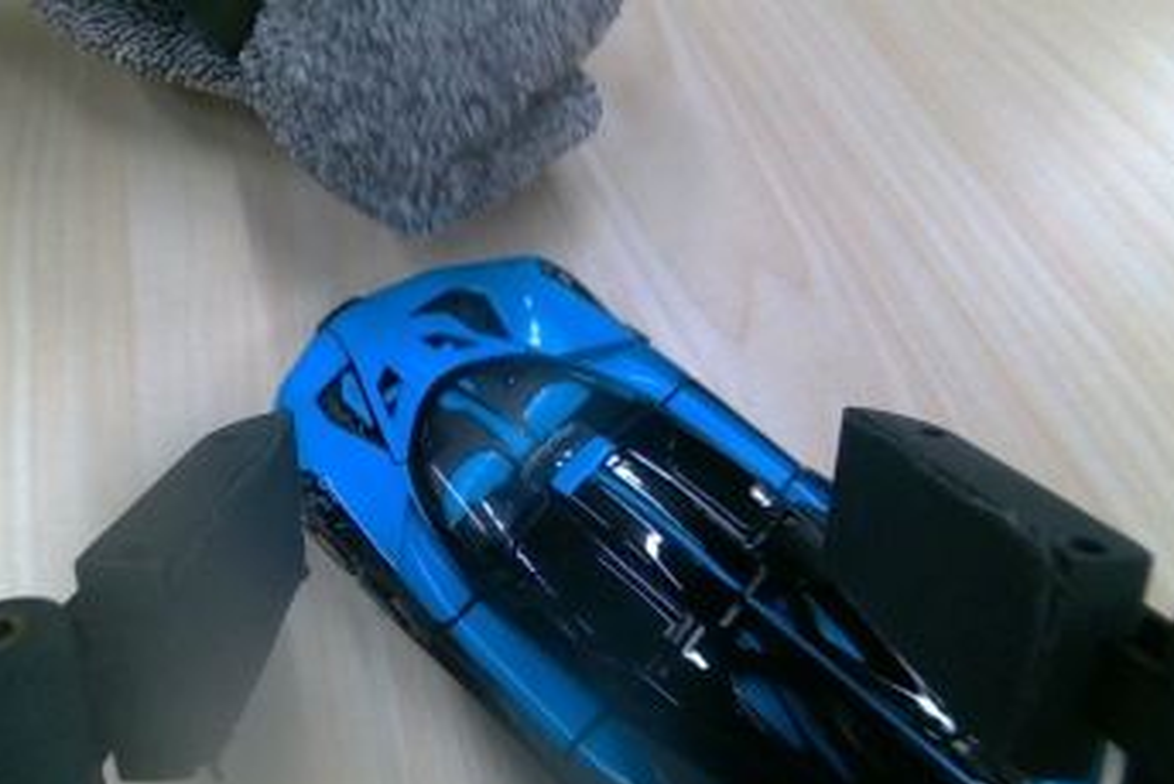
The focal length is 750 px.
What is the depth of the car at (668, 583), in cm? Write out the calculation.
True size ≈ 6.0 cm
Opposite edges: (524, 737), (789, 456)
Apparent size = sqrt((789 - 524)^2 + (737 - 456)^2) = 386 px
Depth = focal length * true size / apparent size = 750 * 6.0 / 386 = 11.7 cm
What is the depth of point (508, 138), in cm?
15.1
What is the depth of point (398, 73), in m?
0.139
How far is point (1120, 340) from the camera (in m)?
0.166
